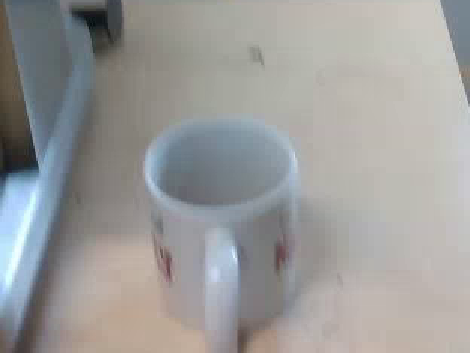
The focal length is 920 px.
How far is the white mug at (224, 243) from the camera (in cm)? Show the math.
True size ~ 7.6 cm
Edge pixels: (154, 252), (296, 234)
Size in pixels = sqrt((296 - 154)**2 + (252 - 234)**2) = 143 px
Depth = focal length * true size / size in pixels = 920 * 7.6 / 143 = 48.9 cm
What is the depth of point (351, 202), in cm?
58.8
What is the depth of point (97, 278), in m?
0.545
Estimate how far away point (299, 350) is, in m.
0.494
